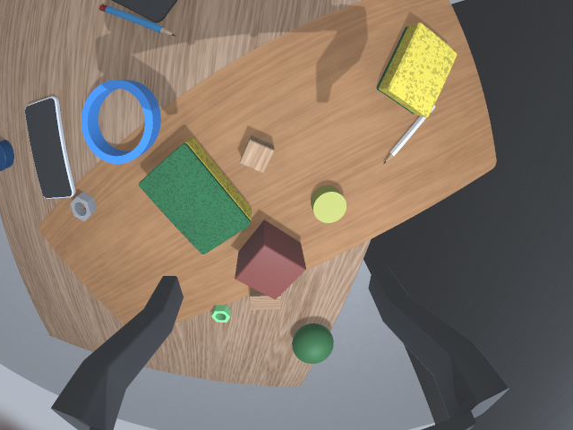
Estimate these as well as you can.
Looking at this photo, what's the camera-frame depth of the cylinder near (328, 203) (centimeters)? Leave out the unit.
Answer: 29.9
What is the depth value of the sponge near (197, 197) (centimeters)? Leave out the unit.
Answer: 26.7
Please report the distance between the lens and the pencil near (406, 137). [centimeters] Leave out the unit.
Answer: 28.4
